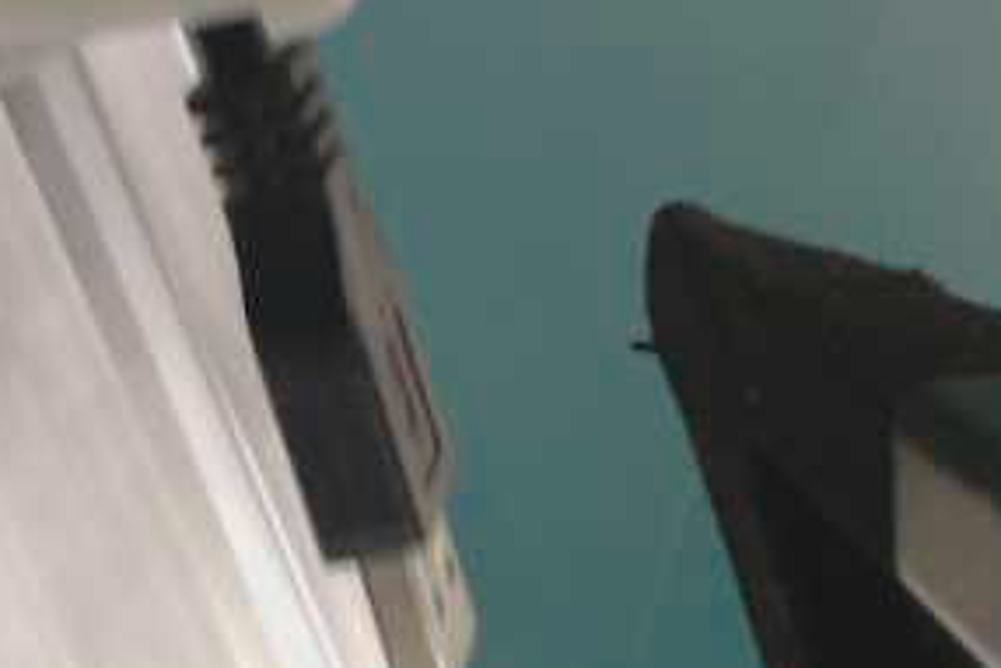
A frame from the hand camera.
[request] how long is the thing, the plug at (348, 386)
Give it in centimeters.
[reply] 3.7
